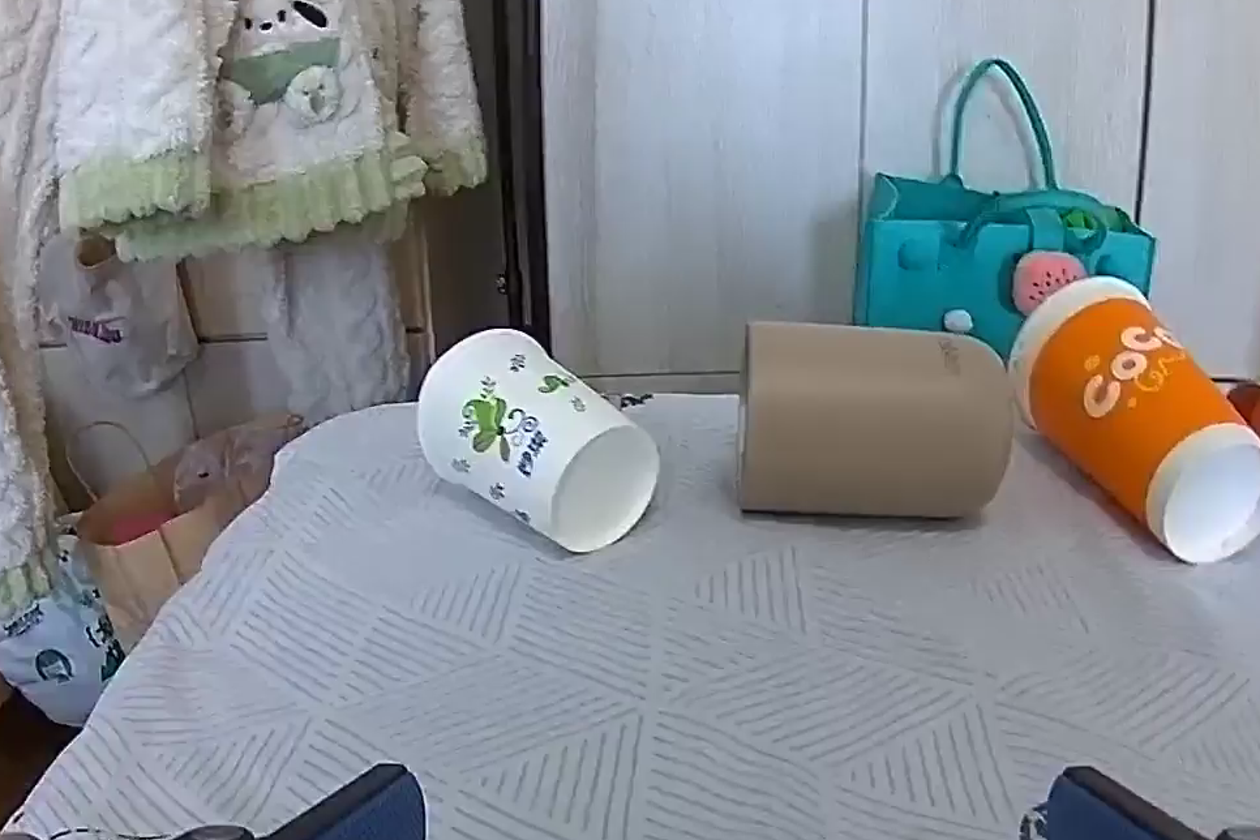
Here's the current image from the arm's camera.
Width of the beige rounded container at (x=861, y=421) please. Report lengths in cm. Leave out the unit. 7.3
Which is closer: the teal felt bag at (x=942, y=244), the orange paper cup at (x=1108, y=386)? orange paper cup
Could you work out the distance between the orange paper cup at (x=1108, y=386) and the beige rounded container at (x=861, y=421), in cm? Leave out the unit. 12.2
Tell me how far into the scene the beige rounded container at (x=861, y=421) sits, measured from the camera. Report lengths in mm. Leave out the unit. 358
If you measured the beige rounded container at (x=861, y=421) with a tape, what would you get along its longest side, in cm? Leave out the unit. 10.5
